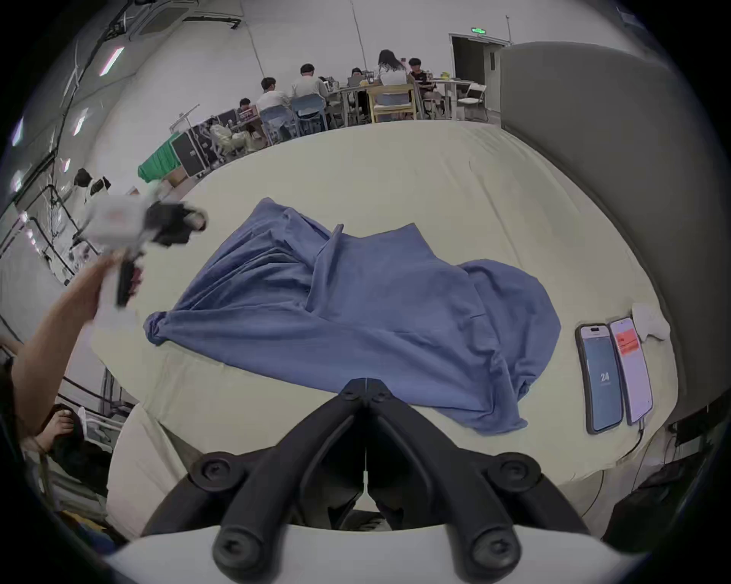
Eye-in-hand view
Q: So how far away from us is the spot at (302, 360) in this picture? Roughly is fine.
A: about 25 centimeters
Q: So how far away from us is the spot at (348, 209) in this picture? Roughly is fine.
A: about 43 centimeters
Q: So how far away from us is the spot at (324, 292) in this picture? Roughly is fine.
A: about 29 centimeters
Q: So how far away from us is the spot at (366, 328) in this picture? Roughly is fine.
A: about 25 centimeters
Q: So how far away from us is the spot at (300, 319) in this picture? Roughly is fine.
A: about 27 centimeters
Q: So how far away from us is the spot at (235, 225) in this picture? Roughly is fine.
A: about 50 centimeters
